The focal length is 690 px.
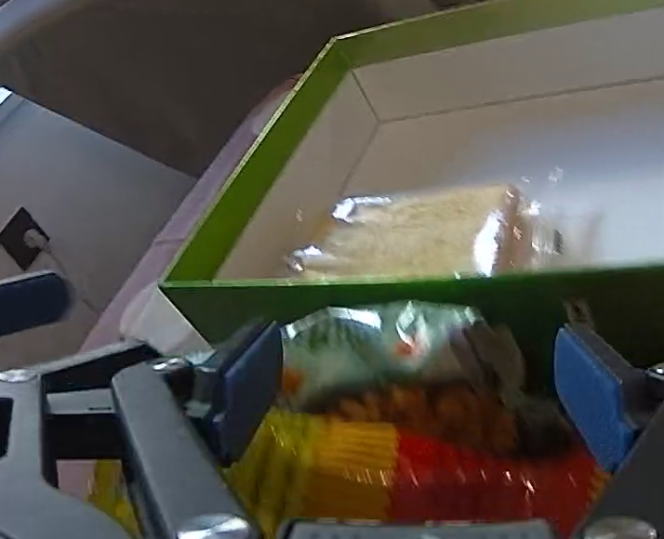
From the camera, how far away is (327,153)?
40.3 cm

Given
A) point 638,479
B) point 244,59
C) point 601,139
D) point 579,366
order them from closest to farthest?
point 638,479, point 579,366, point 601,139, point 244,59

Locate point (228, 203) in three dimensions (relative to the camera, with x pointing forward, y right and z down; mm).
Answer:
(338, -51, -32)

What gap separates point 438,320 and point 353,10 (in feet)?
1.603

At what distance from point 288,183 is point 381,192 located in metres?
0.057

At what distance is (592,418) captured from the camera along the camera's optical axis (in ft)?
0.334

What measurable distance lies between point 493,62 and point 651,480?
0.347 metres

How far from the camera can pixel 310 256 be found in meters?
0.331

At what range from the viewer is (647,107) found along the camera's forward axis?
330 mm

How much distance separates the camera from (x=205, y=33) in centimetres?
66.4

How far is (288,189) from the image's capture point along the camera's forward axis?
1.223ft

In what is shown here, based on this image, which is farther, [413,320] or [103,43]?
[103,43]

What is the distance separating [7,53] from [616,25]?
0.701m

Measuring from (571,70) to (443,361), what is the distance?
0.244 meters

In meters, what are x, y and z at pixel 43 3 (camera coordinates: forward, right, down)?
(0.679, -0.329, -0.281)

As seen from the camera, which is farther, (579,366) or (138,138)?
(138,138)

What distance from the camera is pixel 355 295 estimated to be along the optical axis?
0.803ft

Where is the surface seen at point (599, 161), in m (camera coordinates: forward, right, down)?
(0.324, 0.133, -0.052)

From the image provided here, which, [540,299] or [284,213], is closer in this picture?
[540,299]

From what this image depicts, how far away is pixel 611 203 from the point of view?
0.300 meters

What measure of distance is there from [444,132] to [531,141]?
0.207 ft

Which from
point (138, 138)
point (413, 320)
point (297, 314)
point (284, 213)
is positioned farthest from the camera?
point (138, 138)

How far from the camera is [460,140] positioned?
39.4cm
